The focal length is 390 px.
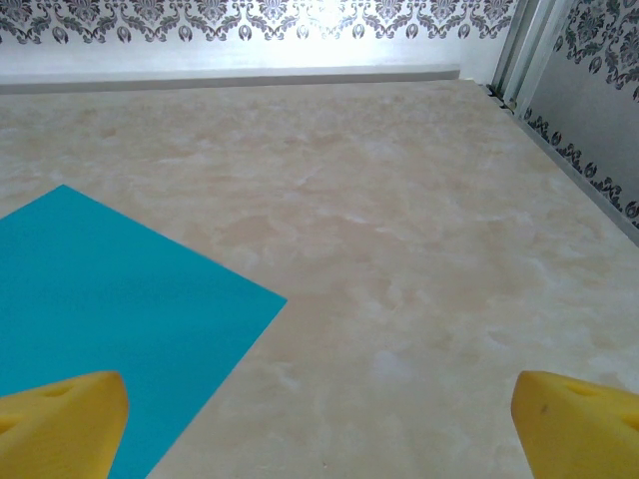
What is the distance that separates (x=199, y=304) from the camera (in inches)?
8.44

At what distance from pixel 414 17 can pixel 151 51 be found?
0.283 meters

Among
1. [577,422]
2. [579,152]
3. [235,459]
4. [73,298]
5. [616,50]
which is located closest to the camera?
[577,422]

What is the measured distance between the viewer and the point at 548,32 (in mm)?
420

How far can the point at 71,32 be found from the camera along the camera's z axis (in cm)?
38.3

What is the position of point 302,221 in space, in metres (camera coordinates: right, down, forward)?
(-0.012, -0.015, 0.267)

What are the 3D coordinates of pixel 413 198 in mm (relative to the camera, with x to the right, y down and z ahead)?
(69, -34, 290)

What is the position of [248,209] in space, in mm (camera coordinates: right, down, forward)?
(-50, -24, 274)

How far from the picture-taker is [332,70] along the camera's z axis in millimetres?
445

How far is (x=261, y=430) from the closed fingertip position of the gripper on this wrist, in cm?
9.2

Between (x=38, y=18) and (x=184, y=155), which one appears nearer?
(x=184, y=155)

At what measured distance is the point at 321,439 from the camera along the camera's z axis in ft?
0.550

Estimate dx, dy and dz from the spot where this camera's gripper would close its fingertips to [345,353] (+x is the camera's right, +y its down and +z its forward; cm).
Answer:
(1.3, 2.0, 10.4)

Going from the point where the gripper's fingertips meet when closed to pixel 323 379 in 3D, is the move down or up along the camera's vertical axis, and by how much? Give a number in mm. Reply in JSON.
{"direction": "down", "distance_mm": 29}

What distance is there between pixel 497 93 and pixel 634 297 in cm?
33.3

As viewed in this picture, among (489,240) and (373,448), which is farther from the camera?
(489,240)

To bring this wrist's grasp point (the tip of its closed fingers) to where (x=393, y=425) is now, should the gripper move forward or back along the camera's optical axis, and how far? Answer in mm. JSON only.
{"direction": "forward", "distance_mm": 80}

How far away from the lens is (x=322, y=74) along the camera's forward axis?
1.465ft

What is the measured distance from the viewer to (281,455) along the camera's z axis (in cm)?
16.2

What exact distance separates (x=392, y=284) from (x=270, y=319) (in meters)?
0.074

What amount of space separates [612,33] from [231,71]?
0.373 meters

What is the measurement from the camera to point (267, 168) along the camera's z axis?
309 millimetres

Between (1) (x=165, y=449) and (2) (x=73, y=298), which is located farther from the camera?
(2) (x=73, y=298)

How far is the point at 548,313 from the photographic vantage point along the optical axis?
219 mm

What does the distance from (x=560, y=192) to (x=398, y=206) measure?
0.436 feet

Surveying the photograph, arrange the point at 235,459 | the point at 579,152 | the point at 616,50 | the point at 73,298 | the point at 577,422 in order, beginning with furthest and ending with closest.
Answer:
the point at 579,152 → the point at 616,50 → the point at 73,298 → the point at 235,459 → the point at 577,422

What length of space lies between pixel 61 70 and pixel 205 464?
1.397 feet
